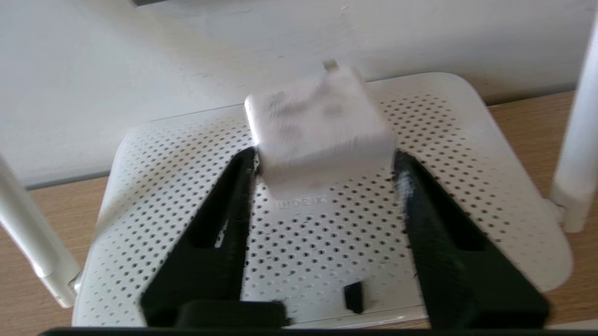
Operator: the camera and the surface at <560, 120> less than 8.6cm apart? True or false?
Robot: False
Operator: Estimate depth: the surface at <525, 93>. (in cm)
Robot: The surface at <525, 93> is at a depth of 24.3cm.
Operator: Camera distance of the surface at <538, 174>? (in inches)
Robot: The distance from the camera to the surface at <538, 174> is 7.6in.
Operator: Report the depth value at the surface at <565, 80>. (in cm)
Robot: From where the picture was taken, the surface at <565, 80> is about 23.8cm away.
